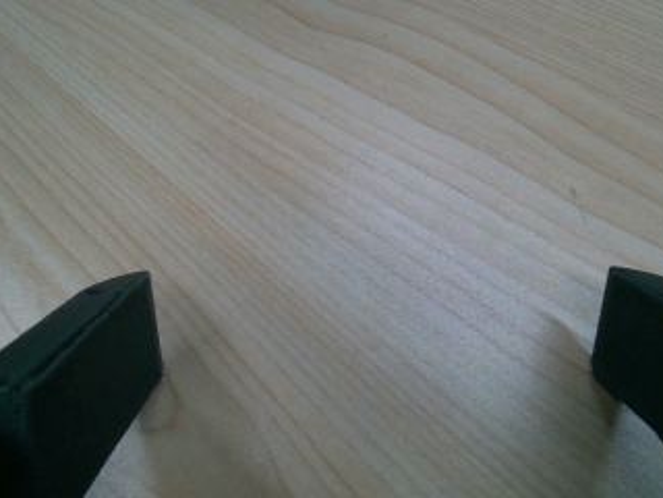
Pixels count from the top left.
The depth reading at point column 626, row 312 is 75 mm.
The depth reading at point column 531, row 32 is 145 mm.
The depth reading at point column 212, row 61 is 140 mm.
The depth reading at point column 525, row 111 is 129 mm.
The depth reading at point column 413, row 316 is 102 mm.
